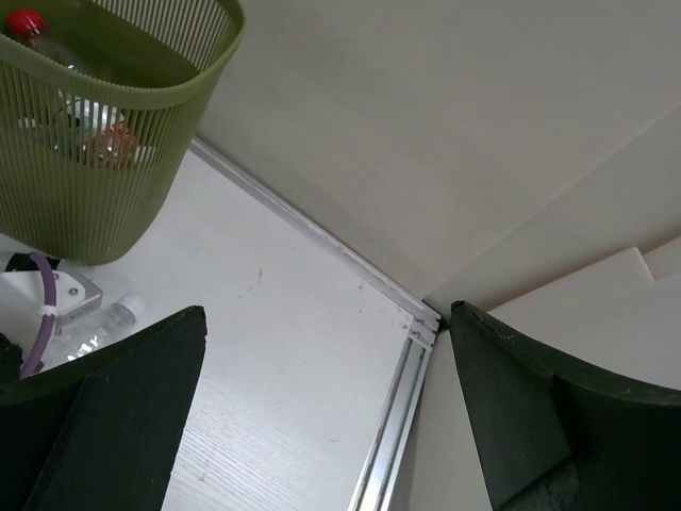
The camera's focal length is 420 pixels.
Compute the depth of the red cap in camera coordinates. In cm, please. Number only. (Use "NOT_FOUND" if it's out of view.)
44.0
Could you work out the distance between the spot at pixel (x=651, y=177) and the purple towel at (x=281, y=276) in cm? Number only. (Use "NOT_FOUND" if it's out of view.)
NOT_FOUND
